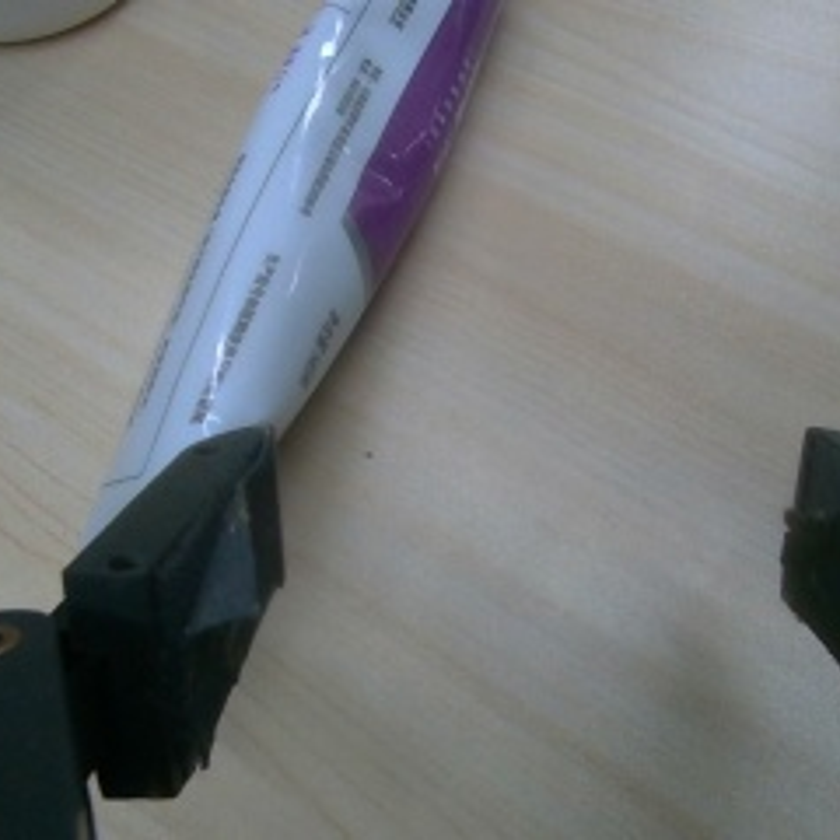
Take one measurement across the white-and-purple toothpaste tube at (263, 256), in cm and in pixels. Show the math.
Real size ≈ 3.0 cm
Endpoints: (206, 231), (366, 302)
Size in the image = √((366 - 206)² + (302 - 231)²) = 175 px
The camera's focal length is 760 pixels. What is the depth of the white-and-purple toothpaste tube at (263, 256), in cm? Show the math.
Distance = focal length × real size / size in the image = 760 × 3.0 / 175 = 13.0 cm
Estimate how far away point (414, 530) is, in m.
0.14
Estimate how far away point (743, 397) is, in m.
0.15
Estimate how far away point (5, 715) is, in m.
0.05
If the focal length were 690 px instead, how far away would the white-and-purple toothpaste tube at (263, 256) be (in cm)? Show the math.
Distance = focal length × real size / size in the image = 690 × 3.0 / 175 = 11.8 cm
